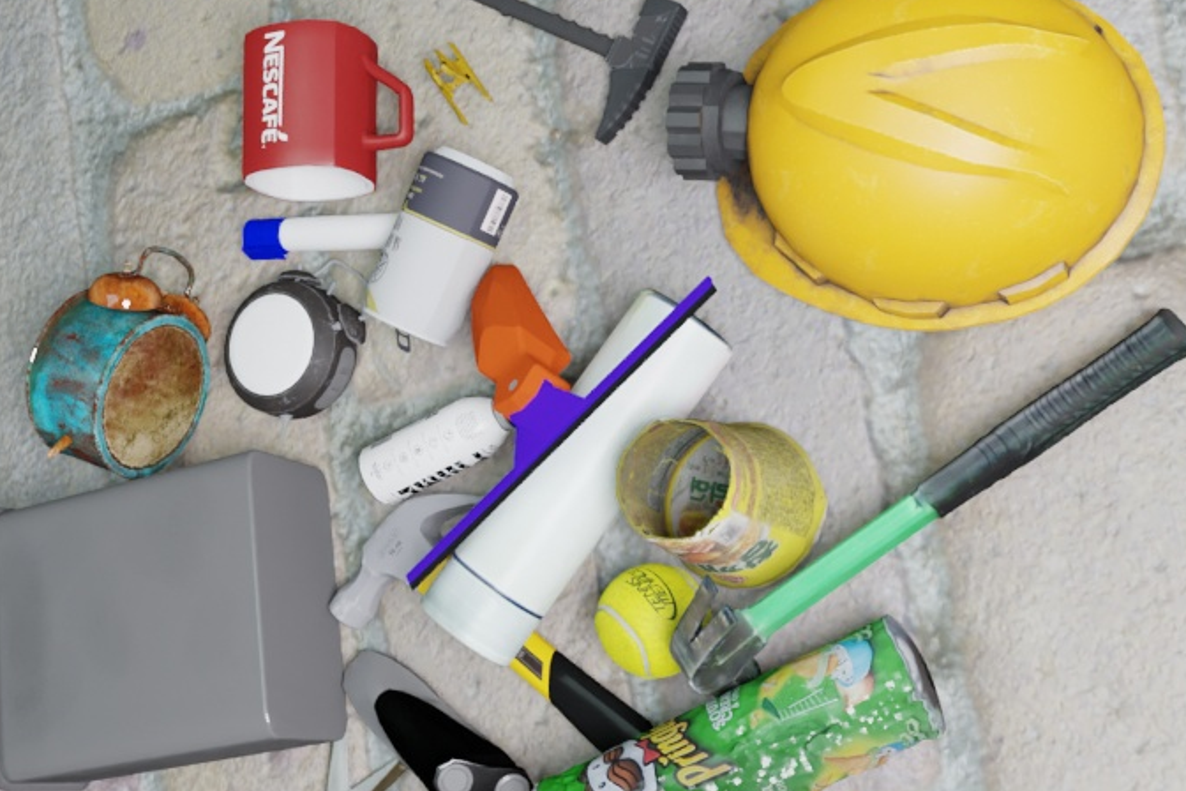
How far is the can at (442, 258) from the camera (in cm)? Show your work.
Edges: (478, 160), (402, 335)
Actual size parallel to the image plane ≈ 12.1 cm
Size in the image = √((478 - 402)² + (335 - 160)²) = 191 px
Focal length ≈ 1620 px
Depth = focal length · actual size / size in the image = 1620 · 12.1 / 191 = 102.6 cm
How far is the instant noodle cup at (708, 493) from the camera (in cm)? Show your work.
Edges: (616, 499), (827, 499)
Actual size parallel to the image plane ≈ 11.7 cm
Size in the image = 827 - 616 = 211 px
Depth = focal length · actual size / size in the image = 1620 · 11.7 / 211 = 89.8 cm
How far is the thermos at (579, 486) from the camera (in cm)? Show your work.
Edges: (695, 313), (453, 638)
Actual size parallel to the image plane ≈ 23.6 cm
Size in the image = √((695 - 453)² + (638 - 313)²) = 405 px
Depth = focal length · actual size / size in the image = 1620 · 23.6 / 405 = 94.4 cm
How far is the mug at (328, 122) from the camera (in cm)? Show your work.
Edges: (324, 19), (324, 201)
Actual size parallel to the image plane ≈ 11.9 cm
Size in the image = 201 - 19 = 182 px
Depth = focal length · actual size / size in the image = 1620 · 11.9 / 182 = 105.9 cm
